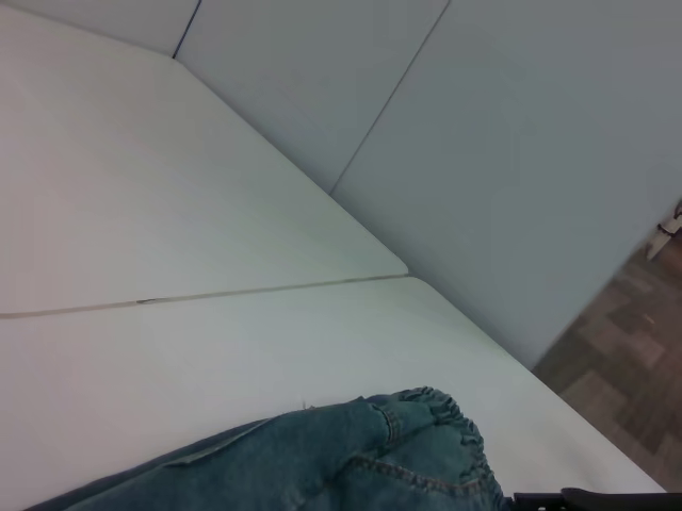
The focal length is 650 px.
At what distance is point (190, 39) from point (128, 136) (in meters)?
0.438

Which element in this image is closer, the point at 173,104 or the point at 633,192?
the point at 633,192

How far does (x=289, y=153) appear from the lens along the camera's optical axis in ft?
3.315

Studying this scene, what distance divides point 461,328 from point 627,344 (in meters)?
3.350

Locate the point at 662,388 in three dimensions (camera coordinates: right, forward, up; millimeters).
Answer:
(1715, 3423, -674)

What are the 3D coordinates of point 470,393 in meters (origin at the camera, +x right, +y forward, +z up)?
(0.140, 0.665, -0.137)

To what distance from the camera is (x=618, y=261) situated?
773 millimetres

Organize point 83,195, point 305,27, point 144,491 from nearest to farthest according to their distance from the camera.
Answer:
point 144,491 → point 83,195 → point 305,27

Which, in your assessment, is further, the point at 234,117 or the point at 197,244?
the point at 234,117

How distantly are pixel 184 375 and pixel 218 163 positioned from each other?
0.428 m

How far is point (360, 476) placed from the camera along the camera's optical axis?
398mm

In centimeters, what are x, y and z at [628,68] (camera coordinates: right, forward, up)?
(34.0, 75.7, 22.1)

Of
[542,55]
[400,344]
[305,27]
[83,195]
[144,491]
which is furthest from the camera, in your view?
[305,27]

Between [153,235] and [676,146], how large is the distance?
577mm

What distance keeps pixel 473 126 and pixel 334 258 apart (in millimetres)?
267

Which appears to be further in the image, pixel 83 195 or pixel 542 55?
pixel 542 55

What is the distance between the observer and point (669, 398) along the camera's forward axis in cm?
335.4

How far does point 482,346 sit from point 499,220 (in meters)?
0.168

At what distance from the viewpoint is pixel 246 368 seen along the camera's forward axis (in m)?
0.490

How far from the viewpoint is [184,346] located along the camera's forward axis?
471 mm

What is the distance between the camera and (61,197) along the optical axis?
549 mm

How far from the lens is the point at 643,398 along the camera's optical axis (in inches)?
123.30

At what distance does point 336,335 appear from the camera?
2.005 ft
